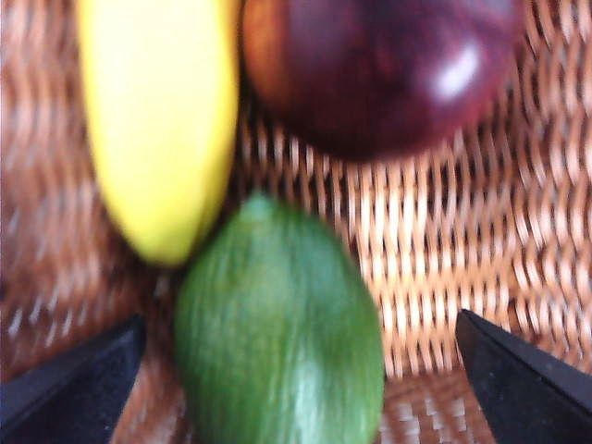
The left/right displacement of the olive-green avocado at (x=278, y=324) relative to the tool tip is 0.007 meters left.
The side of the gripper that the yellow banana at (x=158, y=121) is on is the left.
From the fingertips, the distance to the wicker basket at (x=444, y=240) comes to 0.070 meters.
The left/right displacement of the dark maroon fruit at (x=379, y=65) relative to the tool tip is 0.015 meters right.
